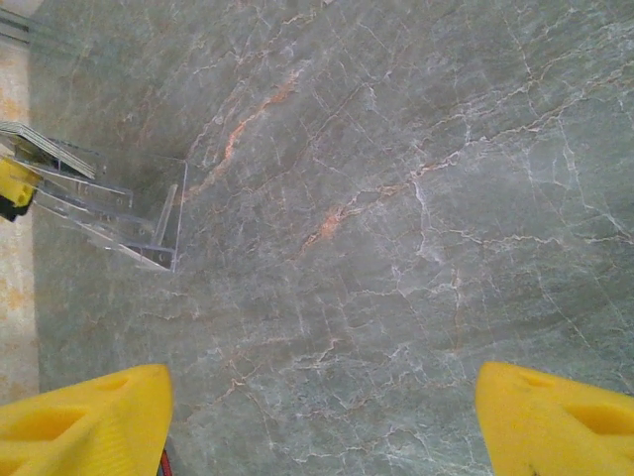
### What's nearer the camera in this picture, the surface at <160, 272> or the surface at <90, 352>?
surface at <160, 272>

### Distance between the surface at <338, 151> and the surface at <160, 272> please
(in cm) No need to be exact. Digits only.
22

### Compared with the surface at <608, 177>, is the surface at <167, 94> farther from the camera?
Yes

### For this image, determine the depth of the surface at <70, 326>. (in cm) No need to be exact. Digits only.
49

### depth of the surface at <338, 151>
(in cm) No need to be exact. Digits only.
24

### What depth does the camera see the surface at <313, 427> at, in cm? No need to be exact. Digits only.
25

### Give the 3D distance separating the surface at <90, 352> and the surface at <313, 427>. (in cm) No need to be exact. Digits only.
34

